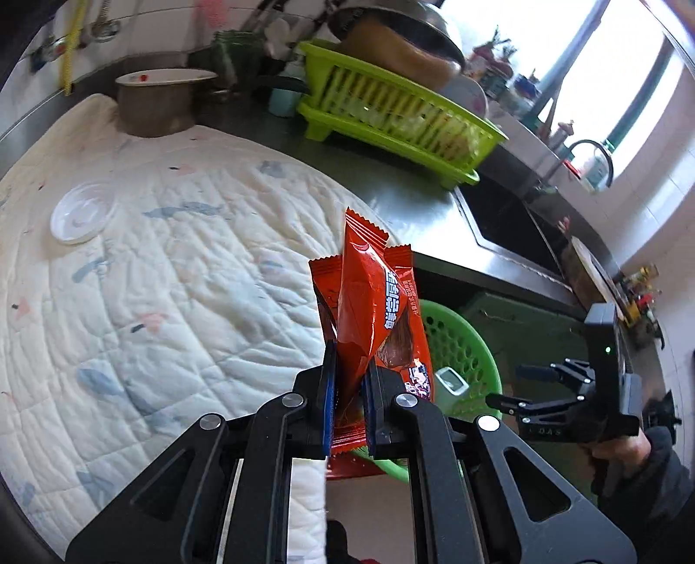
<question>which one closer to camera, pixel (x=167, y=254) or pixel (x=376, y=432)?
1: pixel (x=167, y=254) 2: pixel (x=376, y=432)</question>
<answer>2</answer>
<question>Work out how far pixel (x=341, y=102) is from the camera's viewpoint.
1: 0.23 m 2: 0.38 m</question>
<answer>2</answer>
<question>How much further from the camera does pixel (x=482, y=237) appear to be than pixel (x=402, y=211)?
1: 0.06 m 2: 0.09 m</question>
<answer>1</answer>
<question>Could you check if pixel (x=371, y=193) is closer to the camera than 1 m?
1: No 2: Yes</question>
<answer>2</answer>
<question>Along the viewing direction, how far away is pixel (x=352, y=119)?
1: 0.24 m 2: 0.70 m 3: 0.41 m 4: 0.14 m</question>
<answer>3</answer>
<question>What's the distance between pixel (x=352, y=119) and pixel (x=371, y=193)?
1: 0.11 m 2: 0.15 m</question>
<answer>2</answer>
